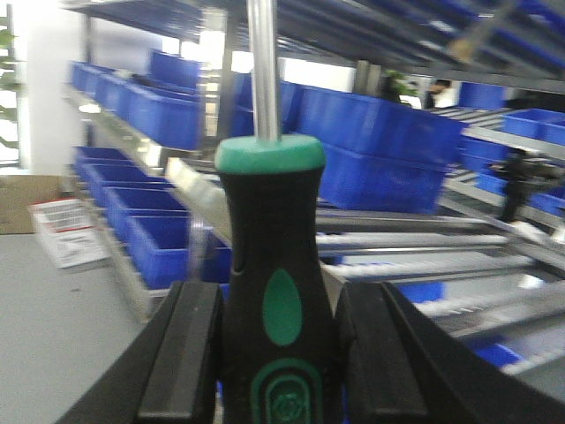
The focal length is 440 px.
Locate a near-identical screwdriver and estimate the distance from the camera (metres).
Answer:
(274,248), 0.105 metres

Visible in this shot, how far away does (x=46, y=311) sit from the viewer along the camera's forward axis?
208.6cm

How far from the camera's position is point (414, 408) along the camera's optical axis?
0.072 m

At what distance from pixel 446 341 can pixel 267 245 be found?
4.3cm

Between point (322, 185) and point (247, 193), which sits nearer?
point (247, 193)

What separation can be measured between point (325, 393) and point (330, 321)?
1.6cm

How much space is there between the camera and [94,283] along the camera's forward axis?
2377mm

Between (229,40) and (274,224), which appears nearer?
(274,224)

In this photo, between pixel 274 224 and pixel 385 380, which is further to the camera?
pixel 274 224

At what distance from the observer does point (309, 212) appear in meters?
0.107

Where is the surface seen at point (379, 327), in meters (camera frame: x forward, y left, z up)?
(0.094, -0.021, -0.028)

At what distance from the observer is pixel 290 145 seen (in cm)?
10.2

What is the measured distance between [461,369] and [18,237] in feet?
10.370

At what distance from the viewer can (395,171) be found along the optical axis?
1065 millimetres

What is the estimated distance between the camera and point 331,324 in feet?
0.346

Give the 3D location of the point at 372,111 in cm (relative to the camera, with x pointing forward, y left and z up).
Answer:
(105.7, -21.8, 20.8)

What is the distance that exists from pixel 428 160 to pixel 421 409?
3.544ft

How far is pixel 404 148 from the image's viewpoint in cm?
105.9
